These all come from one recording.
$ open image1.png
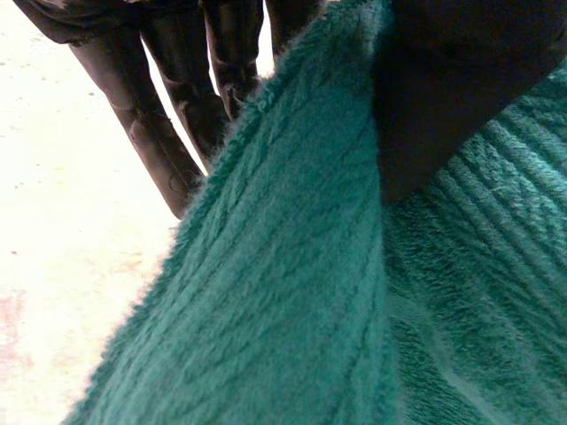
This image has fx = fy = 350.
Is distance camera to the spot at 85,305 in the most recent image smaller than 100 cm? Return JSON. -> {"answer": true}
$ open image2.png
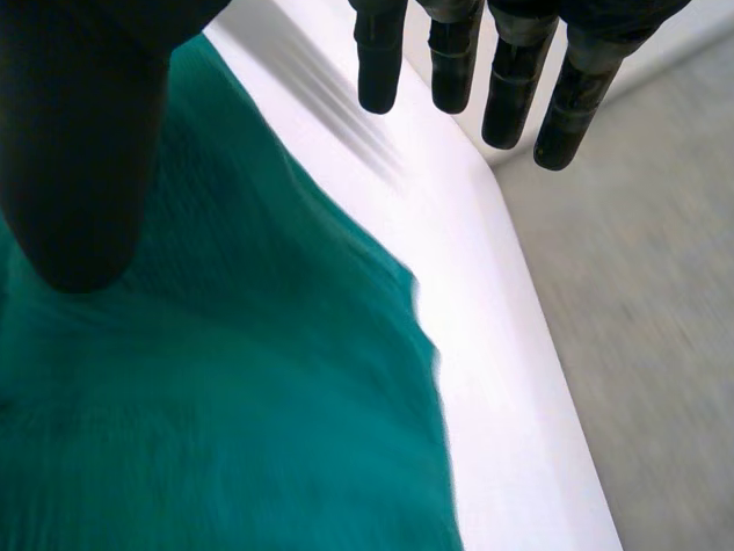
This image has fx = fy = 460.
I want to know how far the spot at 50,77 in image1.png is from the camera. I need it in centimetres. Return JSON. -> {"answer_cm": 65.3}
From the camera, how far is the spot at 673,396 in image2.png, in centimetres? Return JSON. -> {"answer_cm": 51.1}
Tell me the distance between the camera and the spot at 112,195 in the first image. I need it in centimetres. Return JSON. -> {"answer_cm": 65.5}
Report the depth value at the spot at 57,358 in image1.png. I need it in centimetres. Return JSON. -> {"answer_cm": 59.8}
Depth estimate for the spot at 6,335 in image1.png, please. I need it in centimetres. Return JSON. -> {"answer_cm": 58.6}
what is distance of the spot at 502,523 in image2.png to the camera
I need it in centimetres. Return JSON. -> {"answer_cm": 28.0}
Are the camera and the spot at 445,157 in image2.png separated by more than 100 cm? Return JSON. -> {"answer": false}
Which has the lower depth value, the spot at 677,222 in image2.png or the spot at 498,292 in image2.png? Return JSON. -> {"answer": "spot at 498,292 in image2.png"}
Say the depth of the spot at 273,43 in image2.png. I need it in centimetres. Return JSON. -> {"answer_cm": 29.9}
